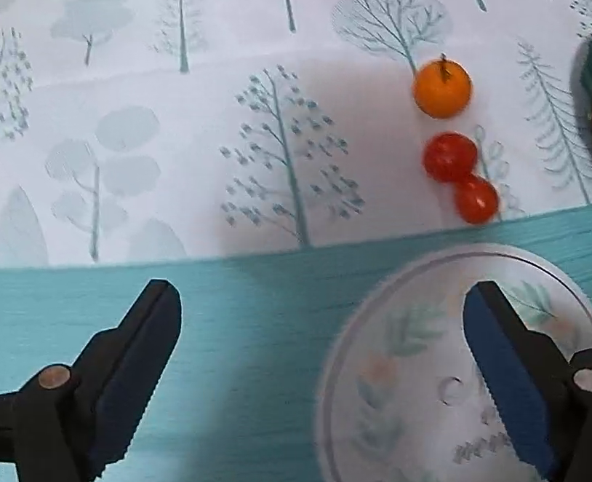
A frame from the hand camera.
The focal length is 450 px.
3D distance between the surface at (424,21) and the surface at (377,138) (centimeters) = 11.8
estimated depth of the surface at (471,105) (centimeters) = 29.0
the surface at (377,138) depth estimate (centimeters) = 28.0
viewer distance to the surface at (118,396) (centimeters) = 8.1
the surface at (429,357) distance from viewpoint (centimeters) = 24.6
